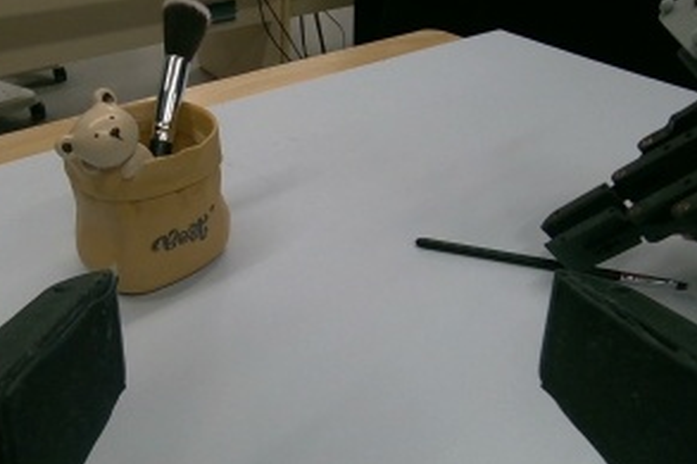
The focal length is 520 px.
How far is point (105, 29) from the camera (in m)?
1.39
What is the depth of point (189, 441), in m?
0.21
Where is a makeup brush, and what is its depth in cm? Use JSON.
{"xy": [184, 10], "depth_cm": 27.0}
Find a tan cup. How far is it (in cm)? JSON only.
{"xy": [153, 215], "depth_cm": 25.1}
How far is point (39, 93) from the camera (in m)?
1.97
